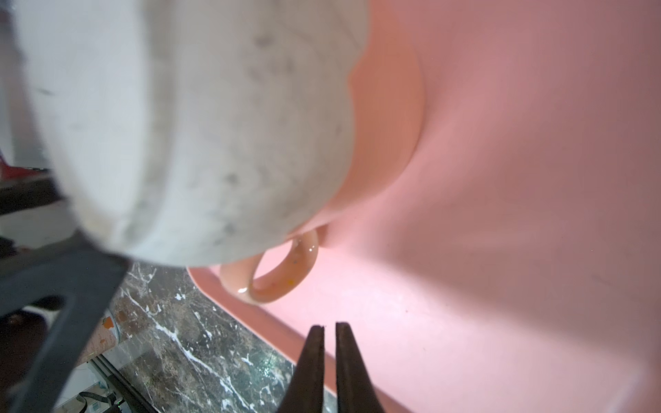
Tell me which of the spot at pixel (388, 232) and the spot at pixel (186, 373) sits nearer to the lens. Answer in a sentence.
Between the spot at pixel (388, 232) and the spot at pixel (186, 373), the one that comes first in depth is the spot at pixel (388, 232).
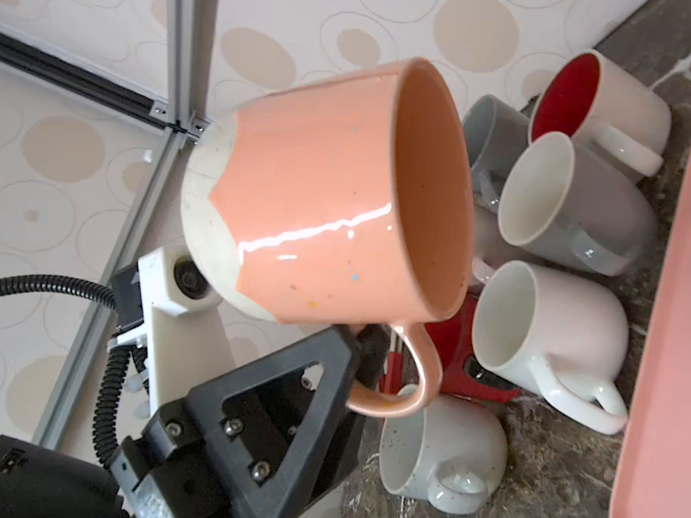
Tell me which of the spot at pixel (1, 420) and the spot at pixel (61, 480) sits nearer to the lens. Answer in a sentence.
Between the spot at pixel (1, 420) and the spot at pixel (61, 480), the one that comes first in depth is the spot at pixel (61, 480).
